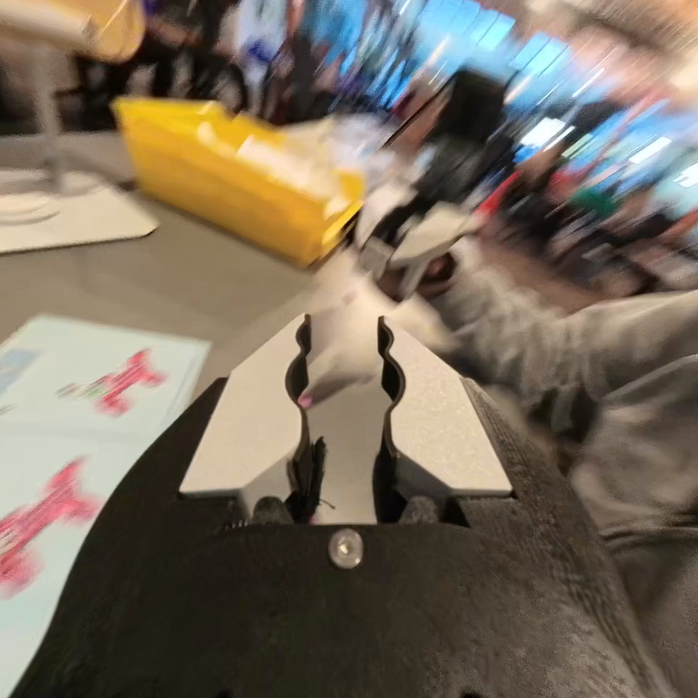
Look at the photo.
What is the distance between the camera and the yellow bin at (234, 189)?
~0.38 metres

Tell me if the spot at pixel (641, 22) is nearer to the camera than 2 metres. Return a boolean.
false

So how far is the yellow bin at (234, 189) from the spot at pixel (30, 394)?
~0.30 metres

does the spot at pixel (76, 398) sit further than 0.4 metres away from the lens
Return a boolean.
false

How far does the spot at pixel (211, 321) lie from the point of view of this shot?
~0.29 metres

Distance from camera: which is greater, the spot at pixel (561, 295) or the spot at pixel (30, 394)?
the spot at pixel (561, 295)

